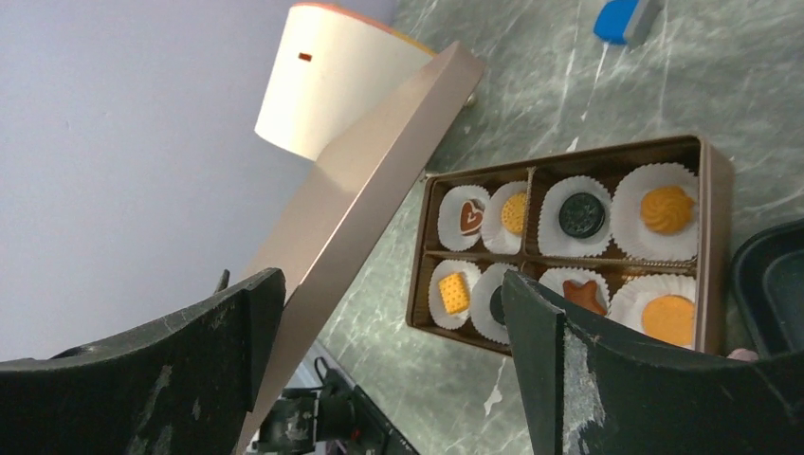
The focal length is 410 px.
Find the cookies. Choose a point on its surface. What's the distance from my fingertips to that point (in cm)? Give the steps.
Where the fingertips would meet: at (393, 277), depth ~ 14.9 cm
Cookies: at (580, 215), depth ~ 40.9 cm
Forward = object depth - fingertip depth = 40.9 - 14.9 = 26.0 cm
Right of the fingertips ~ 17.6 cm
Down from the fingertips ~ -2.9 cm
Total distance = sqrt(forward**2 + right**2 + down**2) = sqrt(26.0**2 + 17.6**2 + (-2.9)**2) = 31.5 cm
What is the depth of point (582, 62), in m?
0.462
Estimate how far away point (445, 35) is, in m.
0.681
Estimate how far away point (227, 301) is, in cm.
10.9
